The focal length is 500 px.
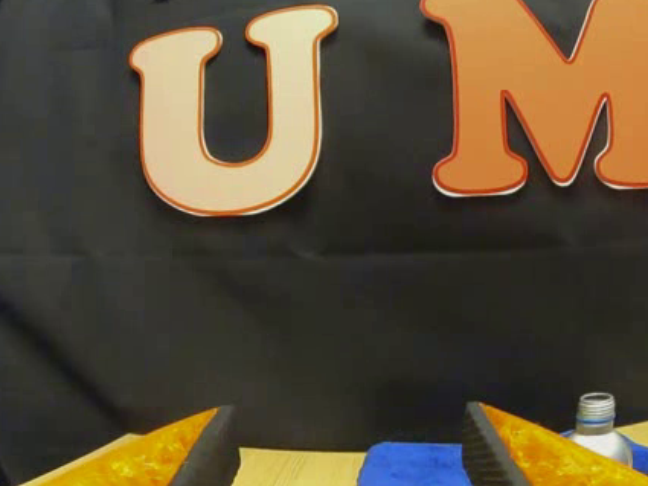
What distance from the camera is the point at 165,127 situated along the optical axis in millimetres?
641

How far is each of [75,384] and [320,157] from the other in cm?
55.5

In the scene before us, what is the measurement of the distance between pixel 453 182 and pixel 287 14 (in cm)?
34.0

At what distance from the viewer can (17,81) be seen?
637 millimetres

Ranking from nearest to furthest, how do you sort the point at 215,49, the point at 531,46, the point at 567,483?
1. the point at 567,483
2. the point at 531,46
3. the point at 215,49

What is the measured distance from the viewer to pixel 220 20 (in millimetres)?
614

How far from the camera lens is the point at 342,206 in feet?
1.942

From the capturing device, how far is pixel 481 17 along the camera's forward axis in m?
0.518

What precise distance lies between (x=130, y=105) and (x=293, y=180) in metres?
0.293

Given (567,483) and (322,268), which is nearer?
(567,483)

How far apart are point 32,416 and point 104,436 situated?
129mm

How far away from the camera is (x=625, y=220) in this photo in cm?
50.5

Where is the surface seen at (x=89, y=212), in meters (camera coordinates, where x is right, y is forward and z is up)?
(-0.351, 0.659, 0.046)

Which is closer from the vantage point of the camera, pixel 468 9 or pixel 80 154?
pixel 468 9

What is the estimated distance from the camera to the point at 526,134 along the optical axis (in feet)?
1.709

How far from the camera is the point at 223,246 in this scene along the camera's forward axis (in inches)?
24.68

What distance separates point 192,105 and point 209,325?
1.134ft

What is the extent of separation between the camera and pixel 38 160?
651mm

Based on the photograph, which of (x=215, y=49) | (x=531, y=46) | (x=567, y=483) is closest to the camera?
(x=567, y=483)

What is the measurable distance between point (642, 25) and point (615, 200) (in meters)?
0.269

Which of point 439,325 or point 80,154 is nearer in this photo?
point 439,325

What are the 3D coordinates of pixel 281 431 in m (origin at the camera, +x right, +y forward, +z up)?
(-0.063, 0.644, -0.310)

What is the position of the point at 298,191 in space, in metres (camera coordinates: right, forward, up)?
(-0.033, 0.600, 0.073)
